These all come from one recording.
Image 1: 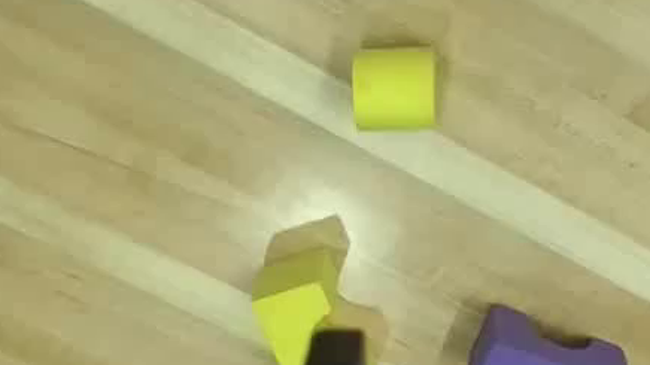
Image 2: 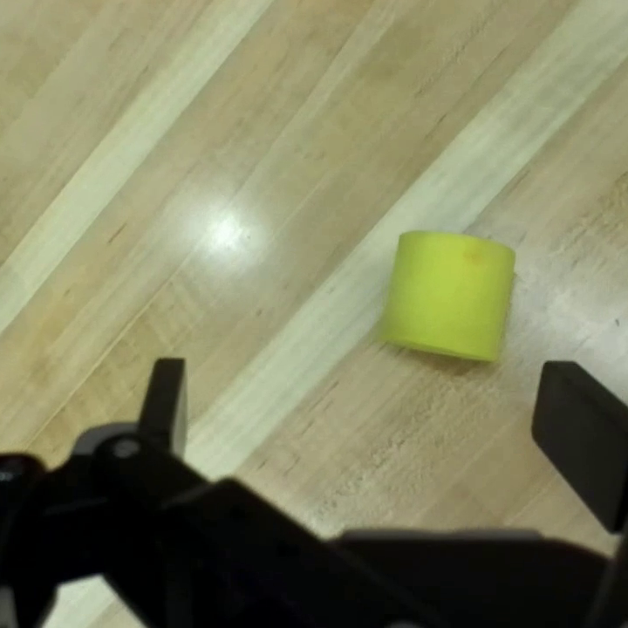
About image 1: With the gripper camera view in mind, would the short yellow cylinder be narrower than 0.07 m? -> yes
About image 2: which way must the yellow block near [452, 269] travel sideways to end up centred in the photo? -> left
